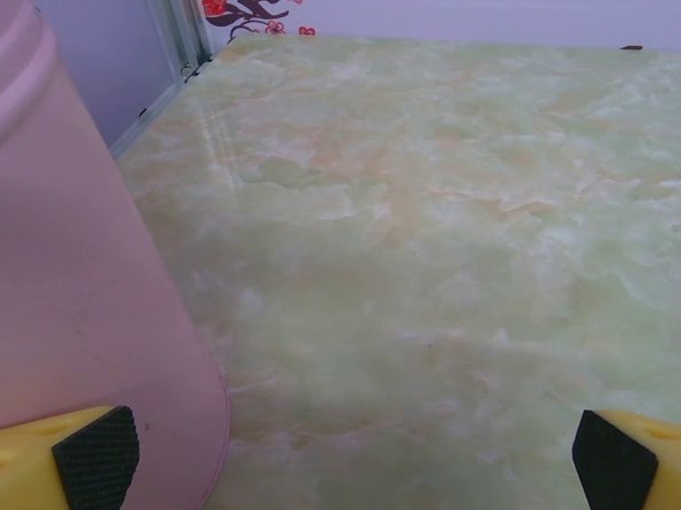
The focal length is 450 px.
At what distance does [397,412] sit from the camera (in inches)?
6.82

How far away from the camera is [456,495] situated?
0.151 m

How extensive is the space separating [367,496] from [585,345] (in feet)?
0.360

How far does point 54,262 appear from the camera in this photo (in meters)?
0.081

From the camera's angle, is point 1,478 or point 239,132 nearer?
point 1,478

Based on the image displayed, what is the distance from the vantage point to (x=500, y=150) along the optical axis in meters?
0.287

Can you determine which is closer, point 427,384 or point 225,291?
point 427,384

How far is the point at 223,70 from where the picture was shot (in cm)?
39.0

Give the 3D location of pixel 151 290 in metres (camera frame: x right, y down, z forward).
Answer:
(-0.049, 0.009, 0.117)

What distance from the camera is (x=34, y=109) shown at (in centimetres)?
7.5

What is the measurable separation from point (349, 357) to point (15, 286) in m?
0.135

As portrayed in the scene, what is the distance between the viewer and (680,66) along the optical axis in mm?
351

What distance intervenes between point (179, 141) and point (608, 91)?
31.3cm

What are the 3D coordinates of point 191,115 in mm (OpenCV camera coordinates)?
(-111, -104, 340)

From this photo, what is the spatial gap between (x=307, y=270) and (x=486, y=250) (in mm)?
91

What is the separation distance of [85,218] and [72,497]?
51mm

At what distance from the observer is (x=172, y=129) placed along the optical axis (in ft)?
1.079

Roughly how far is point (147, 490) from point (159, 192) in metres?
0.193

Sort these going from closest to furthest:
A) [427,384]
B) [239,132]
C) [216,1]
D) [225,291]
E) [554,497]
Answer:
[554,497] < [427,384] < [225,291] < [239,132] < [216,1]

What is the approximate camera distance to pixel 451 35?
40.5 cm

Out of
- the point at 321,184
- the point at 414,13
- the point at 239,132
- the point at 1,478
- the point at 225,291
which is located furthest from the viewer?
the point at 414,13

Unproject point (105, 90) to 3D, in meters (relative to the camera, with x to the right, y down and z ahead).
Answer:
(-0.194, -0.136, 0.378)
